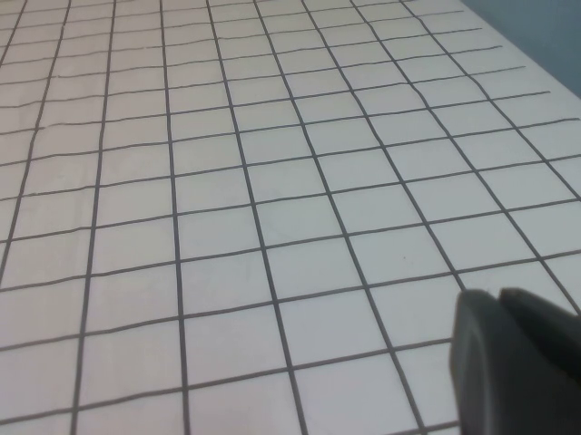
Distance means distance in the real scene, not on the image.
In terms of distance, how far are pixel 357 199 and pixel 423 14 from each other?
0.969 feet

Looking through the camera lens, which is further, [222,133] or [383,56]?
[383,56]

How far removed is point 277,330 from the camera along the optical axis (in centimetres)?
27.9

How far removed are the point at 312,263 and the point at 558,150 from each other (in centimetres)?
20.3

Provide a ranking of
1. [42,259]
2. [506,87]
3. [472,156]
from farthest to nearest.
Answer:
1. [506,87]
2. [472,156]
3. [42,259]

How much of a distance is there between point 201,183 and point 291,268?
96 mm

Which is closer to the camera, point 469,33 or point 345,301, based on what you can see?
point 345,301

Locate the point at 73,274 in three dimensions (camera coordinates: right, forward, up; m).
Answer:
(-0.116, 0.306, -0.028)

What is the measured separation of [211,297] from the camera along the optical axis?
0.965 ft

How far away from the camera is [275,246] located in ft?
1.055

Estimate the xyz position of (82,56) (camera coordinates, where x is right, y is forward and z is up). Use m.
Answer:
(-0.181, 0.499, 0.151)

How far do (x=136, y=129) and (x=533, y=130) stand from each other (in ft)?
0.956

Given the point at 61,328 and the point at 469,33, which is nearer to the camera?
the point at 61,328

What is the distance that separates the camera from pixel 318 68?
0.476 metres

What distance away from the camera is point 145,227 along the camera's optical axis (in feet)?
1.089

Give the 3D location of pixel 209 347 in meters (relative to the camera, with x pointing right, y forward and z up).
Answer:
(-0.036, 0.271, -0.061)

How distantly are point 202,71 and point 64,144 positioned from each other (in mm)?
140

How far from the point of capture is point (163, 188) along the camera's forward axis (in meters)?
0.360

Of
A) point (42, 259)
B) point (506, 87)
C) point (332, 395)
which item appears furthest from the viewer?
point (506, 87)

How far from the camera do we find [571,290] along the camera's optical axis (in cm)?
29.7

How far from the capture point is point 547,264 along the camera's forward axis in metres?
0.309

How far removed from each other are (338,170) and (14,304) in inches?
8.33

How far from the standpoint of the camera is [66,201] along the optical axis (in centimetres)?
35.1
